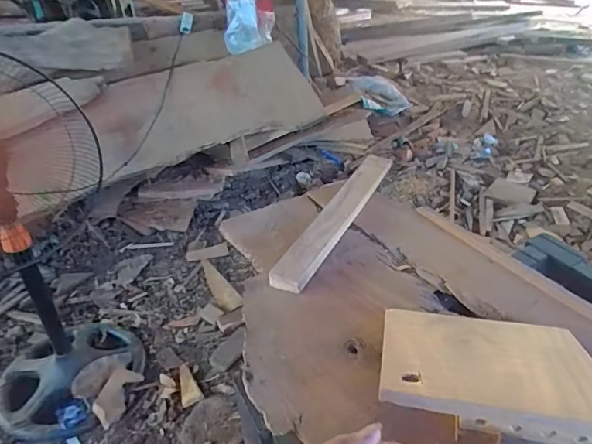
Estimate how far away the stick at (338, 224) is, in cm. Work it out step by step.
Endpoints: (386, 158), (278, 289)
Real size ~ 27.5 cm
Size in pixels = sqrt((386 - 278)**2 + (289 - 158)**2) = 170 px
Focal length ~ 450 px
Distance from the camera = focal length * real size / size in pixels = 450 * 27.5 / 170 = 72.8 cm
